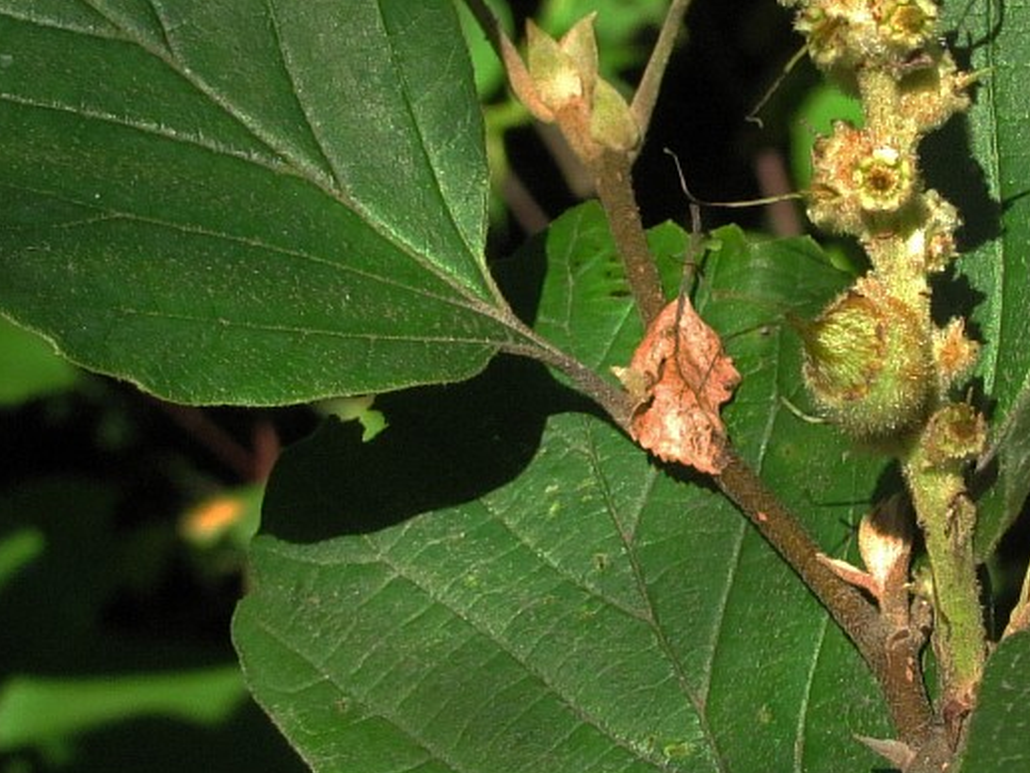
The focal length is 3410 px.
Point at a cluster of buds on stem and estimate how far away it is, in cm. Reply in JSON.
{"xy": [863, 44], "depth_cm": 19.4}
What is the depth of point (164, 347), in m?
0.20
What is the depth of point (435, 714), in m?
0.22
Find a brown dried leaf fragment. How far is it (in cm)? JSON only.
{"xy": [680, 389], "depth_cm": 20.0}
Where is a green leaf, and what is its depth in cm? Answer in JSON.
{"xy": [76, 6], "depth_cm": 20.8}
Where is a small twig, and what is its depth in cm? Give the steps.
Position in the image: (787, 548)
Edge pixels: (534, 339), (937, 722)
Span in pixels = √((937 - 534)² + (722 - 339)²) = 556 px
Real span ≈ 3.2 cm
Depth = focal length · real span / span in pixels = 3410 · 3.2 / 556 = 19.6 cm
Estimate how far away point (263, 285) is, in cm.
20.1
